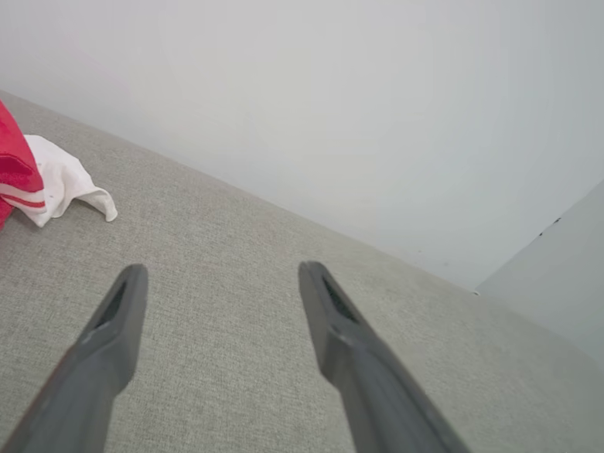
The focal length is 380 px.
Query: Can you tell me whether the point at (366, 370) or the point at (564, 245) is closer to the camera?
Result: the point at (366, 370)
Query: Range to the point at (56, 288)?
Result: approx. 21 cm
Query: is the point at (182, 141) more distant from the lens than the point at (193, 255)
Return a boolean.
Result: true
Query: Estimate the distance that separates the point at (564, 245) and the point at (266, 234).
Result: approx. 69 cm
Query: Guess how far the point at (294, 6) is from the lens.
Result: approx. 49 cm
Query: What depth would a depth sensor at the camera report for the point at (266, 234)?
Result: approx. 39 cm
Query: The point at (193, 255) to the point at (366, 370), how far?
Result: approx. 25 cm
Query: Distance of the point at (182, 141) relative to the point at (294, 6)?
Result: approx. 24 cm
